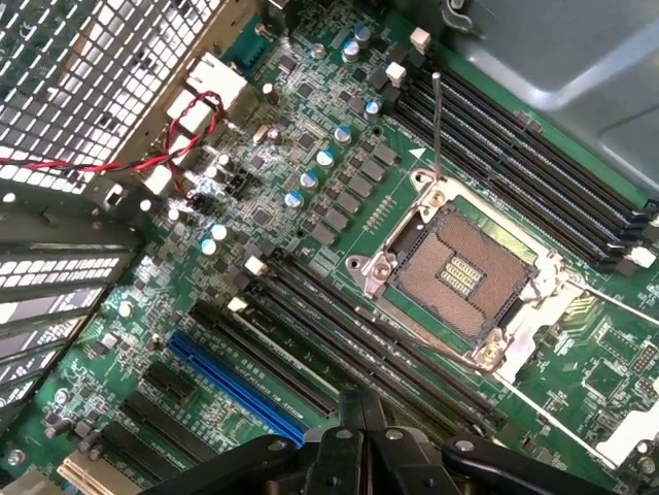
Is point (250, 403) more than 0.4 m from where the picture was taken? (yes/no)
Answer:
no
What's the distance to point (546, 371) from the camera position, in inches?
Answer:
approx. 8.2 in
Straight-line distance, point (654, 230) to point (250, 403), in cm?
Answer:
approx. 21.3 cm
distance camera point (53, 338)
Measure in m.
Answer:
approx. 0.201 m
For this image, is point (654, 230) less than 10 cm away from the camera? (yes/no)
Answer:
no
